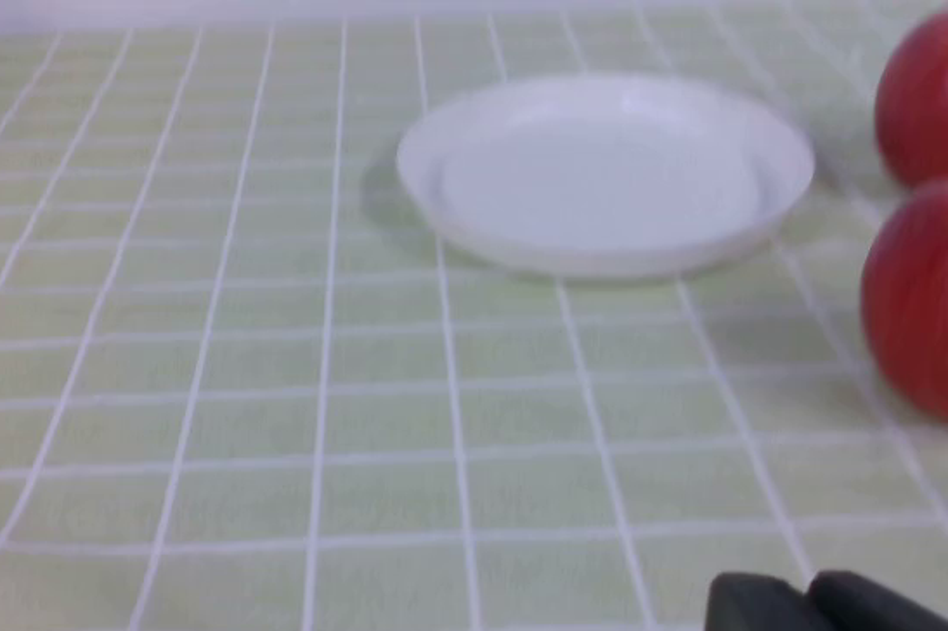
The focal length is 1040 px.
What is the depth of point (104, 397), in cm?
43.3
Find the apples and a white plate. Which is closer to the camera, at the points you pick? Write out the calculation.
Apples: at (910, 293), depth ≈ 34.9 cm
White plate: at (602, 172), depth ≈ 54.6 cm
Depths: 34.9 < 54.6
Closer: apples
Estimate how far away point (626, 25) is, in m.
0.732
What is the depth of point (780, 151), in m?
0.526
